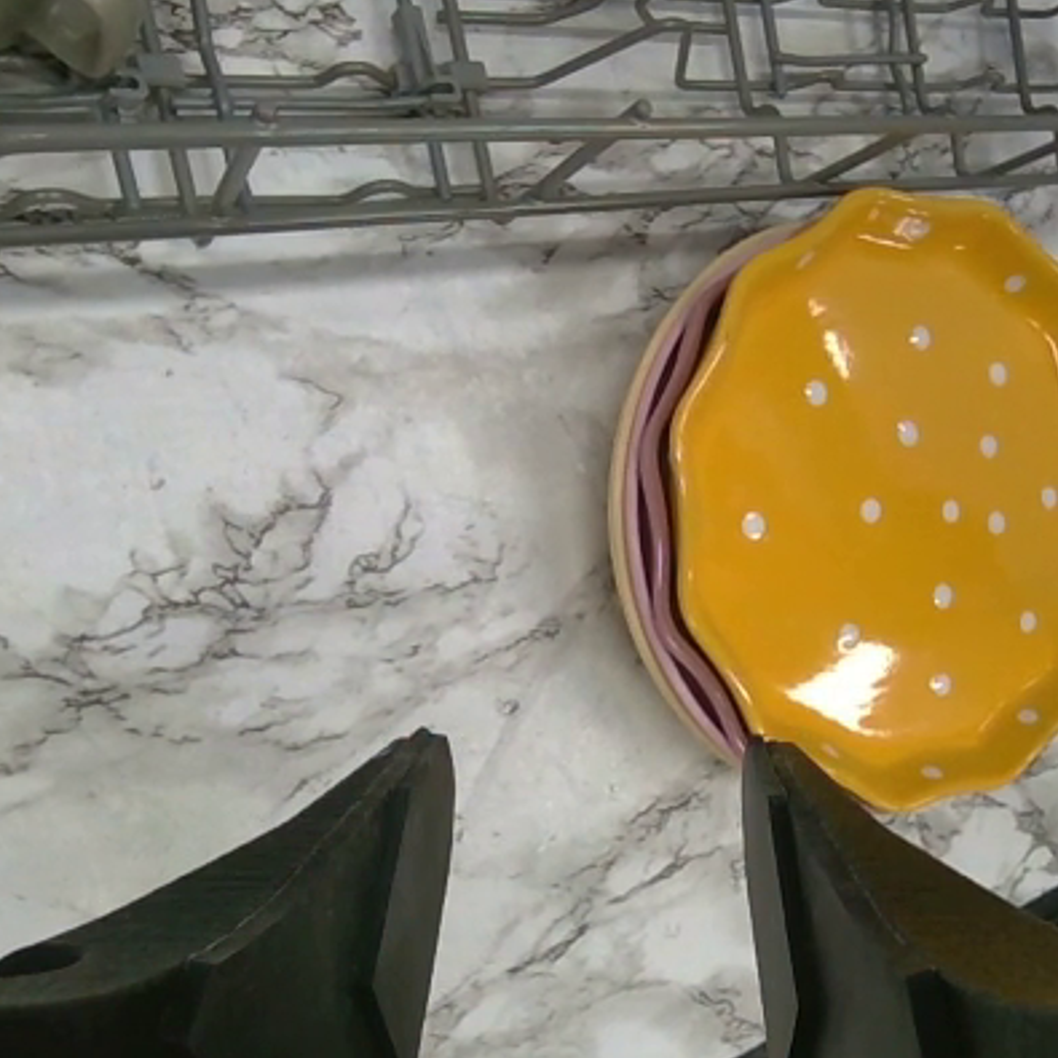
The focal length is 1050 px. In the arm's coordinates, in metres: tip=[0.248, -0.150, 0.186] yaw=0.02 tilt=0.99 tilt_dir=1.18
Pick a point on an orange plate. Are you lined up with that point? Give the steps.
Orange plate: at (912, 445)
Spot straight below the gripper: (300, 697)
Offset right in the image ≈ 0.185 m
Offset up in the image ≈ 0.080 m
Image right, in the arm's axes = (cos(yaw), sin(yaw)) = (cos(0.02), sin(0.02)) = (1.000, 0.020)
Image up, in the arm's axes = (-sin(yaw), cos(yaw)) = (-0.020, 1.000)
Move = offset right · image right + offset up · image up = 0.185 · (1.000, 0.020) + 0.080 · (-0.020, 1.000) = (0.183, 0.084) m
Target = tip + move = (0.248, -0.150) + (0.183, 0.084) = (0.431, -0.066) m
Length of the move = √(0.183² + 0.084²) = 0.201 m
Lined up (within 0.02 m)? 0.201 ≥ 0.02, so no
